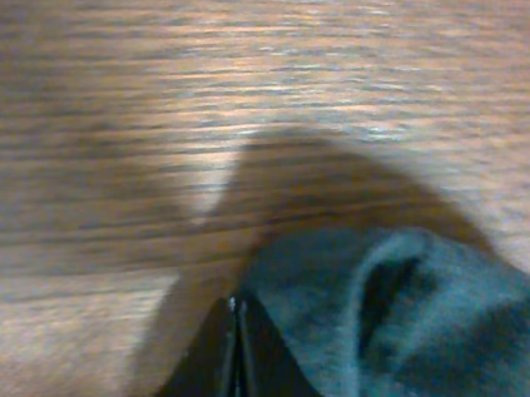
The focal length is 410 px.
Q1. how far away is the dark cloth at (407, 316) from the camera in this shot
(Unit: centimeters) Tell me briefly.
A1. The camera is 9.8 centimetres from the dark cloth.

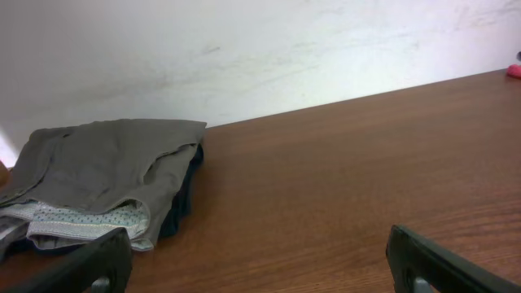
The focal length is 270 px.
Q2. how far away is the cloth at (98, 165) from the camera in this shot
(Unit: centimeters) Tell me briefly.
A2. The camera is 38.2 centimetres from the cloth at (98, 165).

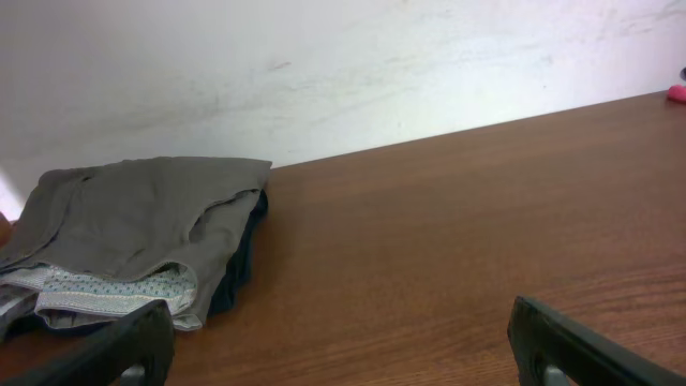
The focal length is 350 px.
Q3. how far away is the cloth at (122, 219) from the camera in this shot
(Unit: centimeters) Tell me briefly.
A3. The camera is 38.0 centimetres from the cloth at (122, 219).

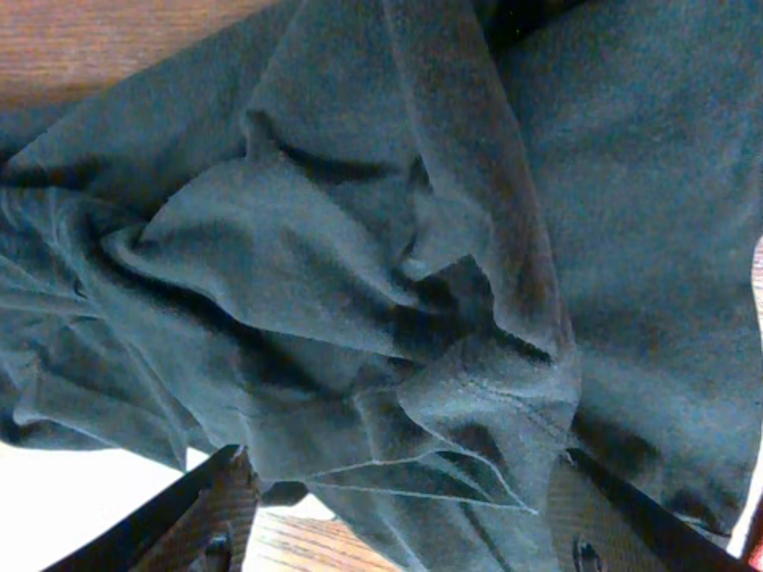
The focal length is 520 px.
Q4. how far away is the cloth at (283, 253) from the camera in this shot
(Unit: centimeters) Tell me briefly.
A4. The camera is 17.4 centimetres from the cloth at (283, 253).

